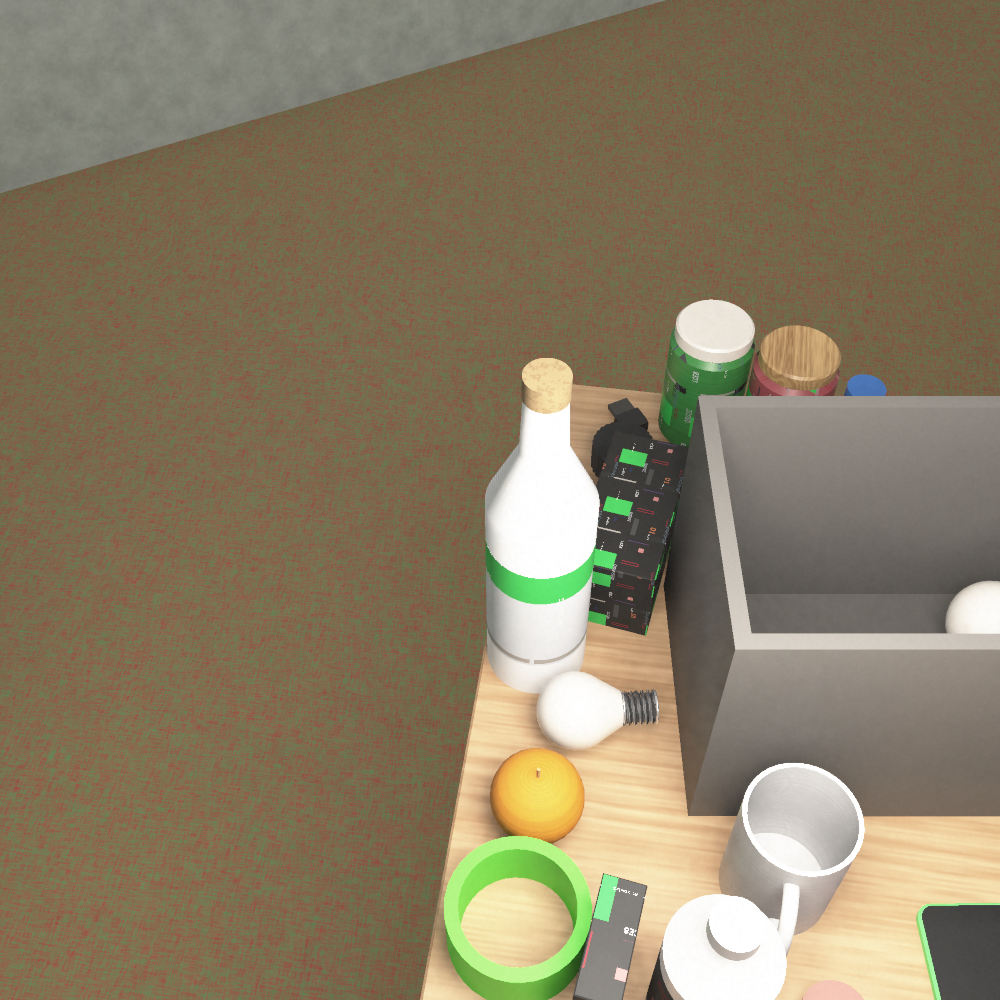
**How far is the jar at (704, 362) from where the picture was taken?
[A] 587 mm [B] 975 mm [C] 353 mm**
[B]

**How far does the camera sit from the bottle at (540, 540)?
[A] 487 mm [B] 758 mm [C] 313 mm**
[B]

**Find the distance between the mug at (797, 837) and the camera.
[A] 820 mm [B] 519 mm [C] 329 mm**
[A]

